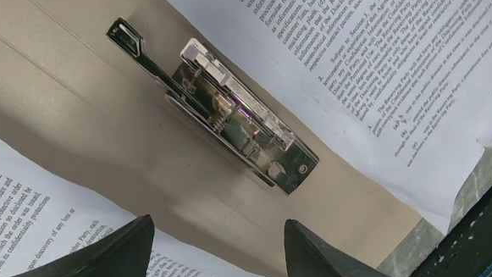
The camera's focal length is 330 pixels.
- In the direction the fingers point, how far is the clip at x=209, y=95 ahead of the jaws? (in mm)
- 63 millimeters
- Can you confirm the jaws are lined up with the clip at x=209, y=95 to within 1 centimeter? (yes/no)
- No
